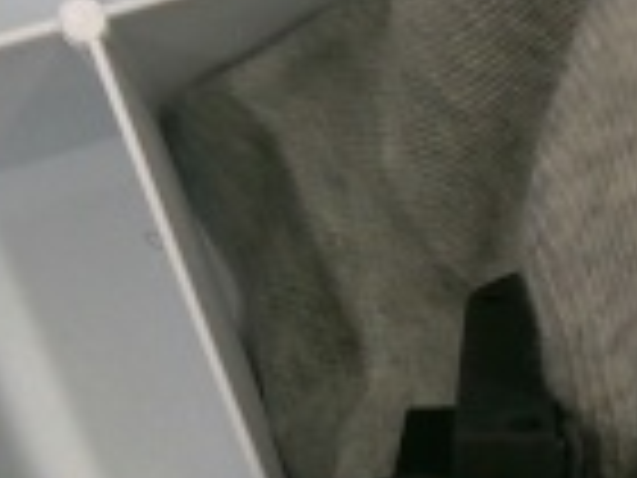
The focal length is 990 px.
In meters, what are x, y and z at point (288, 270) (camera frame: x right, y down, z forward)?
(-0.003, 0.003, 0.107)

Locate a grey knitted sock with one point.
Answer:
(571, 166)

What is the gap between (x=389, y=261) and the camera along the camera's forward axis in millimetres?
99

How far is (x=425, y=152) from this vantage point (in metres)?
0.087

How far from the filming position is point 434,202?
0.294 feet

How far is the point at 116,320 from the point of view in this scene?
0.145 metres

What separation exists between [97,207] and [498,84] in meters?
0.079

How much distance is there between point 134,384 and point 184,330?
1.0 cm

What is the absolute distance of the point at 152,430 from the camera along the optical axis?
0.145m

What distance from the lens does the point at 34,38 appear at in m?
0.094

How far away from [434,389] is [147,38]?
0.144ft

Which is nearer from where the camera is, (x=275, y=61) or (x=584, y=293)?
(x=584, y=293)

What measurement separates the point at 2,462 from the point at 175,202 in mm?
65

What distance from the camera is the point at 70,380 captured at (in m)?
0.145

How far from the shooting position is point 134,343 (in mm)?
145

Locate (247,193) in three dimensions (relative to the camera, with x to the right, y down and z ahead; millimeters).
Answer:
(-7, -5, 107)
